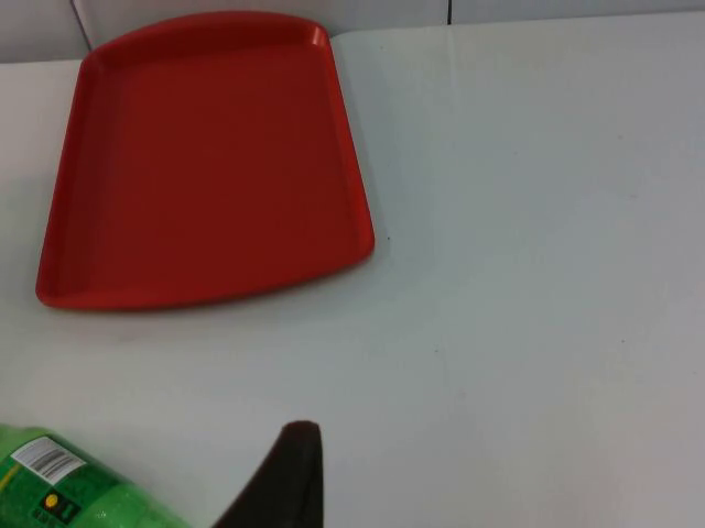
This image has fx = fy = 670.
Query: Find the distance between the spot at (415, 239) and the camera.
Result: Looks like 52.5 centimetres.
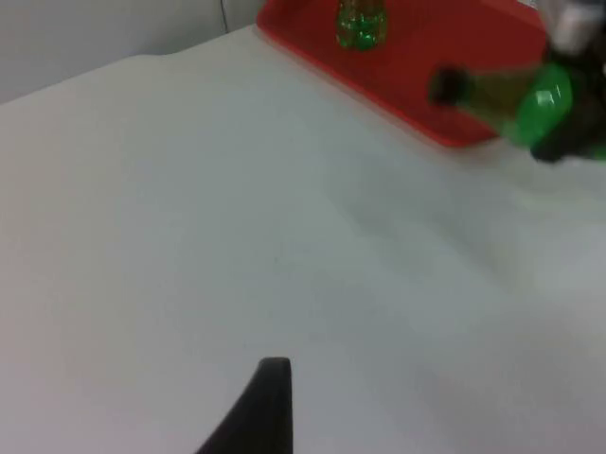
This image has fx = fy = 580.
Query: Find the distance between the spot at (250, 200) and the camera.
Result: Looks like 55.0 centimetres.
